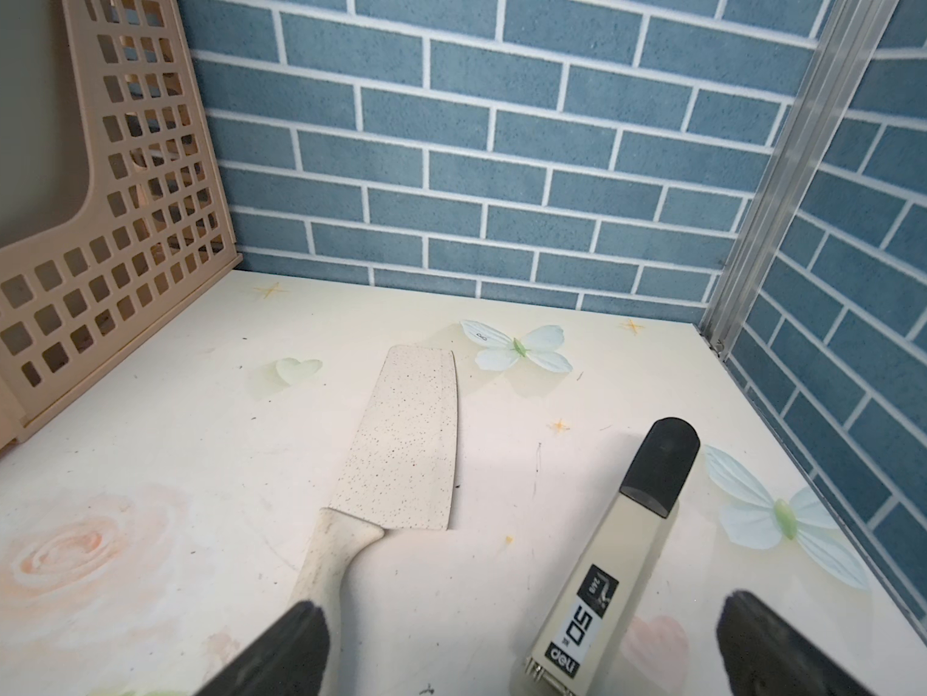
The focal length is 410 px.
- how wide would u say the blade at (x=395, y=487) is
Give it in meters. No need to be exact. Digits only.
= 0.07
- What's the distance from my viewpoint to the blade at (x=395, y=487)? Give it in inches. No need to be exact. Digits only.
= 10
